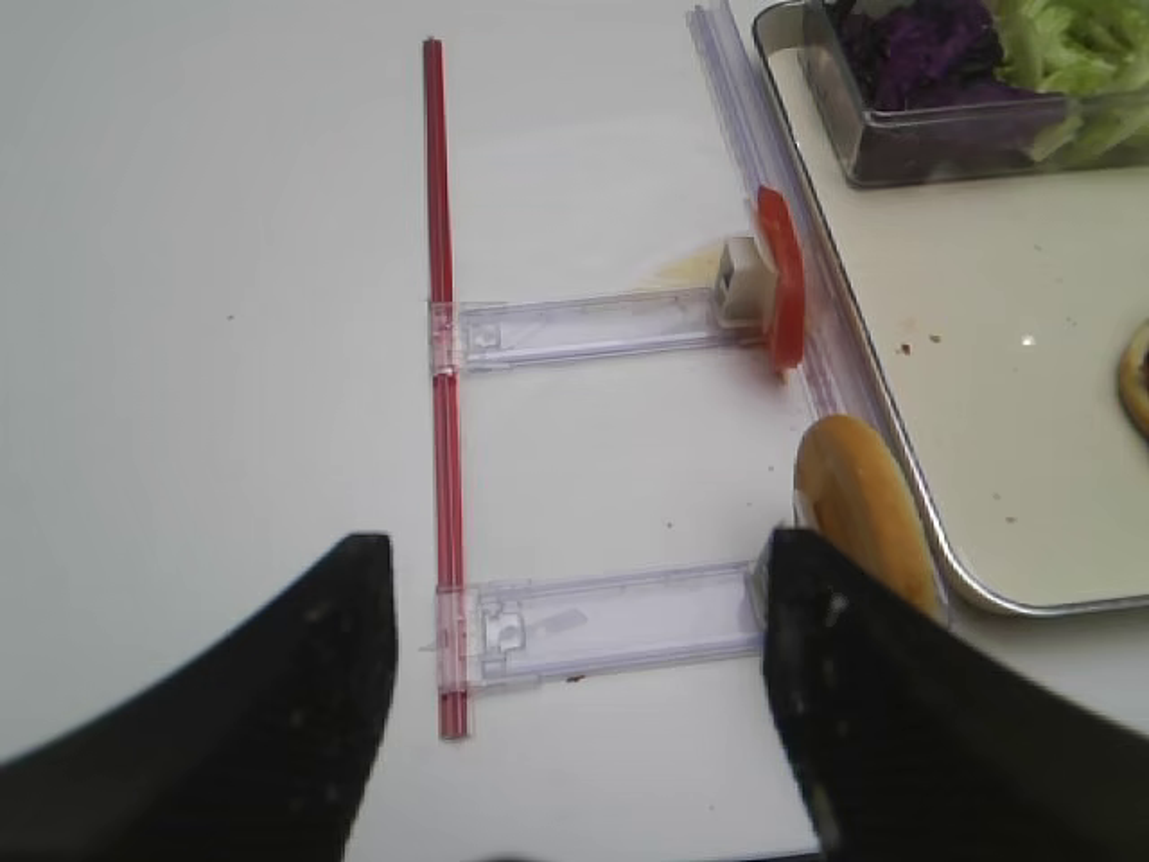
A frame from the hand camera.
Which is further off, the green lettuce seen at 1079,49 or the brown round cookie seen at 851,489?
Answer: green lettuce
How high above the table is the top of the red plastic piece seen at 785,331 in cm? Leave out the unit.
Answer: 5.7
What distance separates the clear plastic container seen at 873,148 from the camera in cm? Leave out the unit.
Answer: 43.8
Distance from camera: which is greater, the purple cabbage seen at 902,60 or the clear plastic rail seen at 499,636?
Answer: purple cabbage
